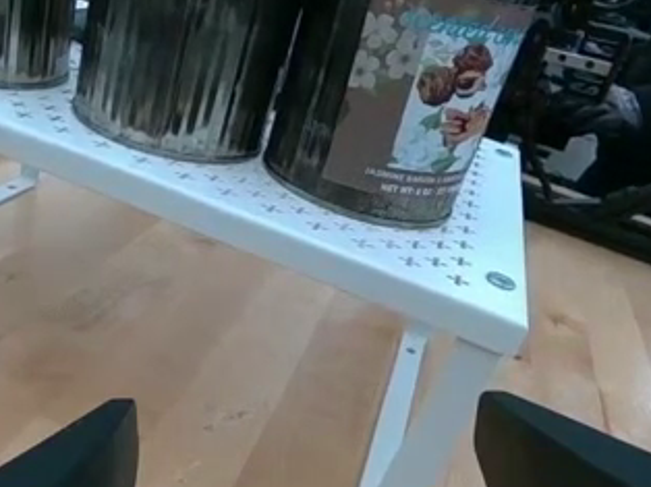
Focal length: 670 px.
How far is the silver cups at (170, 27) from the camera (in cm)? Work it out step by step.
Actual size ≈ 6.7 cm
Opposite edges: (89, 14), (286, 47)
Size in the image = √((286 - 89)² + (47 - 14)²) = 200 px
Depth = focal length × actual size / size in the image = 670 × 6.7 / 200 = 22.4 cm
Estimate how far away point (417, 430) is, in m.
0.229
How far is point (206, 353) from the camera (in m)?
0.373
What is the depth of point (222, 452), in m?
0.313
